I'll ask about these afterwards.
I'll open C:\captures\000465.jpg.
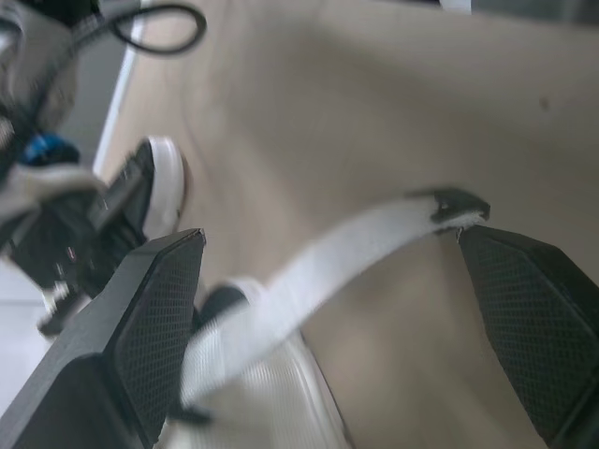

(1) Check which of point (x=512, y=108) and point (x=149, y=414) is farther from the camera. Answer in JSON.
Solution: {"result": "point (x=512, y=108)"}
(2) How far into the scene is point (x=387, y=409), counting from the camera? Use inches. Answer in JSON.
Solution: {"result_in": 4.6}
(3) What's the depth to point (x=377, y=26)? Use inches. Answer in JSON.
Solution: {"result_in": 6.0}
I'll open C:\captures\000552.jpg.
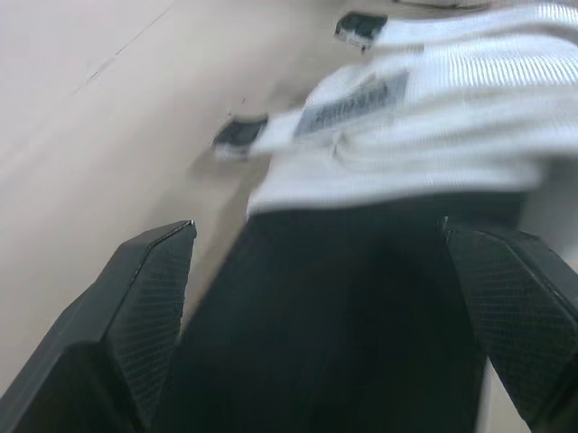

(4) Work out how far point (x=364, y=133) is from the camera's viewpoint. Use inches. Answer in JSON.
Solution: {"result_in": 4.6}
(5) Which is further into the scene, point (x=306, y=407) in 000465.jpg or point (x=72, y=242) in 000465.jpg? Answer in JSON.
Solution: {"result": "point (x=72, y=242) in 000465.jpg"}
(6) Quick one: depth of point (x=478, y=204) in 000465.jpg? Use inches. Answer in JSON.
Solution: {"result_in": 3.9}
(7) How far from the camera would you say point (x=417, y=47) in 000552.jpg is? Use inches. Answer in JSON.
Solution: {"result_in": 5.2}
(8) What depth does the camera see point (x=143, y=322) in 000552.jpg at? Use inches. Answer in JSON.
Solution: {"result_in": 2.6}
